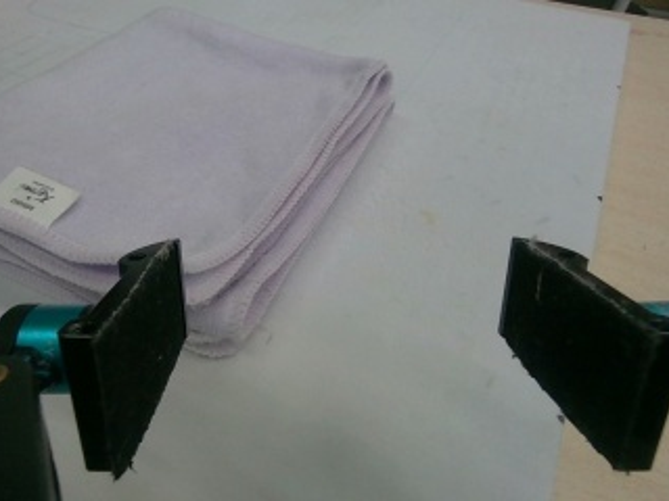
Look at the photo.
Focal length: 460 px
The camera sees pixel (368, 299) at a depth of 19 cm.
Depth-wise, pixel (333, 67) exceeds pixel (226, 289) by 8 cm.
Pixel (155, 155) lies at roughly 20 cm from the camera.
In this image, the depth of pixel (471, 209) is roughly 23 cm.
Going straight from pixel (333, 67) to pixel (155, 155) covers 11 cm.
